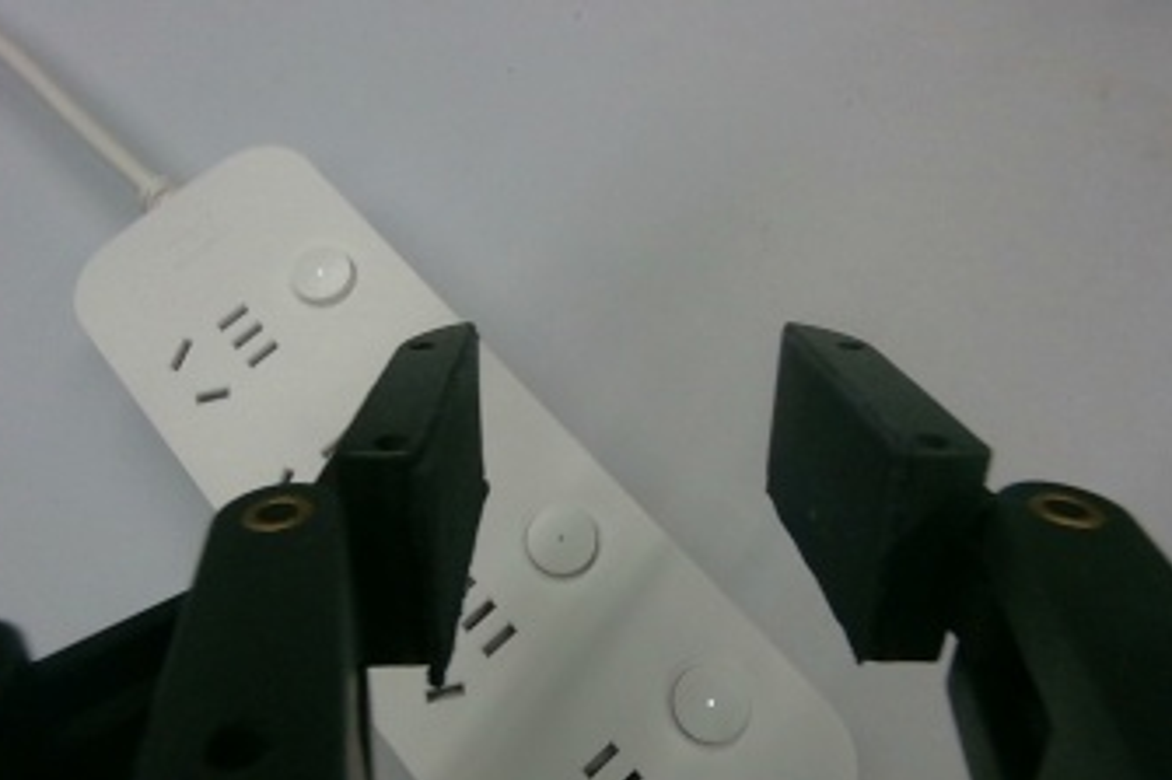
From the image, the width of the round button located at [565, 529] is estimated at 1.4 cm.
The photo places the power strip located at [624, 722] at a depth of 14.0 cm.
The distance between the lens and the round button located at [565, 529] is 15.1 cm.
